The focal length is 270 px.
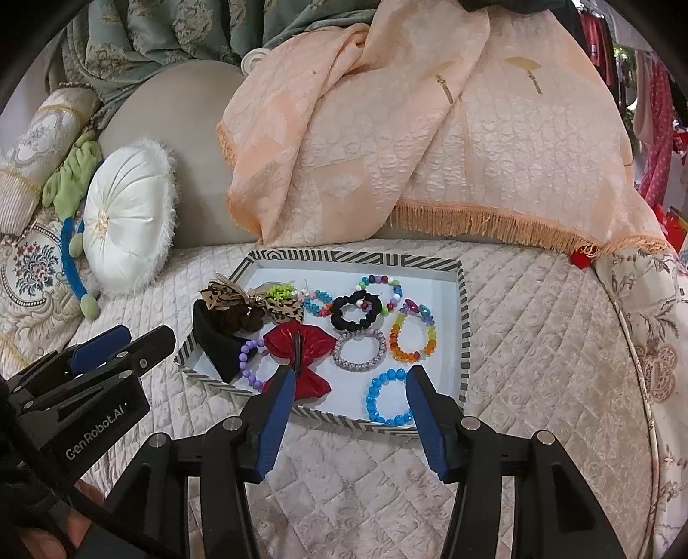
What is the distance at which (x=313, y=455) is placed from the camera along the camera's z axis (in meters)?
0.22

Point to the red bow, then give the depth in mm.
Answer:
(306, 348), 284 mm

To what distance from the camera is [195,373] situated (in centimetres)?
26.5

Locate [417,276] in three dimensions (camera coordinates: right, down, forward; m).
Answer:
(0.100, -0.040, 0.361)

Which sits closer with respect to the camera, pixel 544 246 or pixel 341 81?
pixel 341 81

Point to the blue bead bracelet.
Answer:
[389, 398]

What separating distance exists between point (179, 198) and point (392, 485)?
62.2cm

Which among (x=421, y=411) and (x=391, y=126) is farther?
(x=391, y=126)

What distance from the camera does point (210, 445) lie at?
0.06 meters

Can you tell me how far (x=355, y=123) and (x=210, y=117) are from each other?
0.32 metres

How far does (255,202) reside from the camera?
17.32 inches

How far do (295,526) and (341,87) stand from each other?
58.9 cm

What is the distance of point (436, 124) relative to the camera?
293 millimetres

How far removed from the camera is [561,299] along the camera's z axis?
0.983ft

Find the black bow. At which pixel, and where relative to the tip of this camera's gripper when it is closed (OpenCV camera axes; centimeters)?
[215, 336], offset (-14.9, -0.2, 14.5)

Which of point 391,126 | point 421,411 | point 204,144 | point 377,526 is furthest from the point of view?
point 204,144

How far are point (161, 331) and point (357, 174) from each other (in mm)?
346

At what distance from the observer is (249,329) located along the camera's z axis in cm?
32.8

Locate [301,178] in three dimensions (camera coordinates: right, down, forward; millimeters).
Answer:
(-76, -217, 413)

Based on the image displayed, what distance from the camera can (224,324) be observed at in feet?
1.00
